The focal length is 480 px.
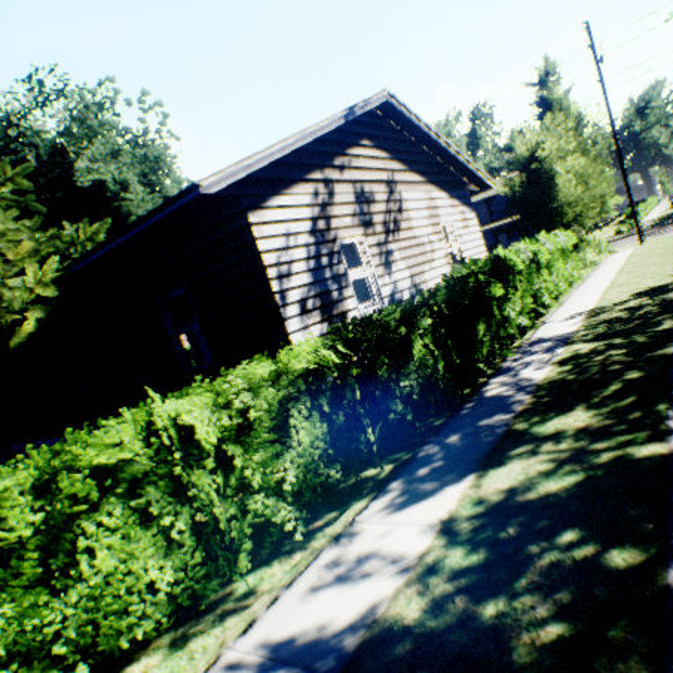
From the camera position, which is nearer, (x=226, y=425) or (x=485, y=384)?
(x=226, y=425)

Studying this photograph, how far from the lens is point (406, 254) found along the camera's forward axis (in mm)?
11521

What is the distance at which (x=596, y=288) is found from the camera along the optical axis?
50.2 ft

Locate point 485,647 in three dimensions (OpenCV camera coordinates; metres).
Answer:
(0.97, 2.01, 3.00)

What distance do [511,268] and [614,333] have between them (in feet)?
9.65

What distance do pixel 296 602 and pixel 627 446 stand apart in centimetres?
367

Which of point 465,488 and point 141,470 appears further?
point 465,488

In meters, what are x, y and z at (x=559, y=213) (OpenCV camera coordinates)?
(8.81, -4.86, 18.09)

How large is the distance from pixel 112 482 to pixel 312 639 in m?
2.19

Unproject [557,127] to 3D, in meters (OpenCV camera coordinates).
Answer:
(9.57, -9.03, 19.83)

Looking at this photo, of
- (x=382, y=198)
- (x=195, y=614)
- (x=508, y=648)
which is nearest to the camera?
(x=508, y=648)

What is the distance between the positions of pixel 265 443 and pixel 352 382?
159 centimetres

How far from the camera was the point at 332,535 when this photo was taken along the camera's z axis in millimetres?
5164

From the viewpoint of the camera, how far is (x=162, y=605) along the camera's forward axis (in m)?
4.53

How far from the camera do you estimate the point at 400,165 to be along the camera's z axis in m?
12.2

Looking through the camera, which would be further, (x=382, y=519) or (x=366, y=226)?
(x=366, y=226)

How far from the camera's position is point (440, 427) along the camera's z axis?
24.1 feet

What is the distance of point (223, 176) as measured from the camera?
6.84 m

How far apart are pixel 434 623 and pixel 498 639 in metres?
0.50

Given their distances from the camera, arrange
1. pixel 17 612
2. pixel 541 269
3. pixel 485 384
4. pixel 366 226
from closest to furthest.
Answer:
pixel 17 612 < pixel 485 384 < pixel 366 226 < pixel 541 269

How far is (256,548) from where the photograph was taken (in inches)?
225

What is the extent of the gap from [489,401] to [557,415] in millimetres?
1589

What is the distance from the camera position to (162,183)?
3425 centimetres
